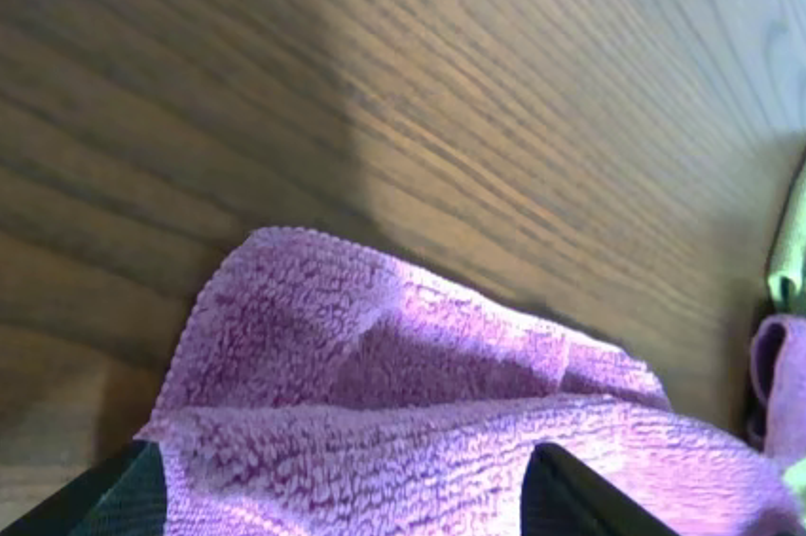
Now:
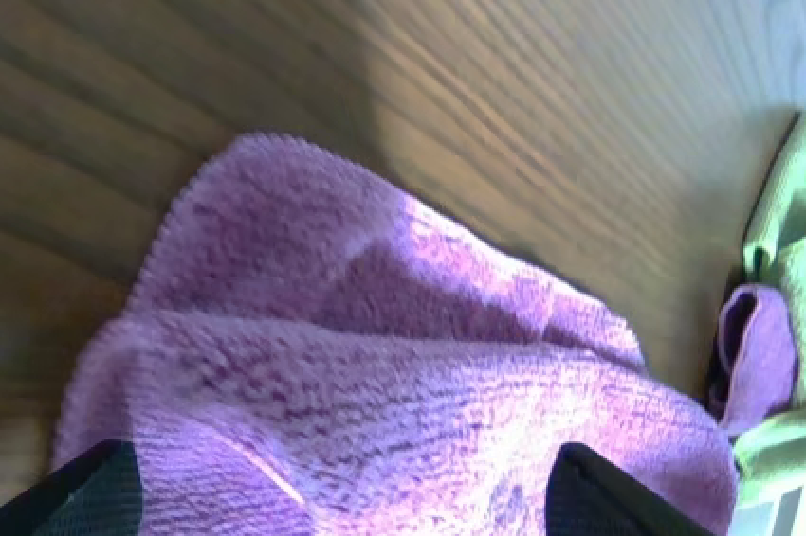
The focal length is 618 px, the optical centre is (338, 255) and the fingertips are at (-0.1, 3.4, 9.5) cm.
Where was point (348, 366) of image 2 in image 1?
[367, 450]
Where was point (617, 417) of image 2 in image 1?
[655, 454]
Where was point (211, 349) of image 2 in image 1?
[242, 449]
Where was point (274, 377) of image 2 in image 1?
[299, 473]
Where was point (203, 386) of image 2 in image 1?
[235, 483]
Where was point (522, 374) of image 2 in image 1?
[539, 430]
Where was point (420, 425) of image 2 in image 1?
[438, 498]
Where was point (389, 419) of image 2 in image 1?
[408, 497]
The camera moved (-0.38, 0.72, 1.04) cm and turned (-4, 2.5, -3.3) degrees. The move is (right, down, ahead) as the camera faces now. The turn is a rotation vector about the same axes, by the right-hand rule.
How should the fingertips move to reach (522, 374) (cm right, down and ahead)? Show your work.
Match in image 1: (539, 430)
Lens distortion: small
Corrected for the turn = (539, 430) rotated by (4, -2.5, 3.3) degrees = (498, 392)
Disparity in x = 498 - 522 = -24 px
Pixels from centre = 498 - 338 = 160 px
Depth = (focal length * move right - pixels from centre * move ahead) / disparity = (618 * (-0.38) - 160 * 1.04) / (-24) = (-234.84 - 166.4) / (-24) = -401.24 / (-24) = 16.7 cm
Right of the camera = (x - centre x) * depth / focal length = (522 - 338) * 16.7 / 618 = 5.0 cm
Down from the camera = (y - centre y) * depth / focal length = (374 - 255) * 16.7 / 618 = 3.2 cm
Offset = (right, down, depth) - fingertips = (5.0, 3.2, 16.7) - (-0.1, 3.4, 9.5) = (5.1, -0.2, 7.2) cm
Between the fingers? no
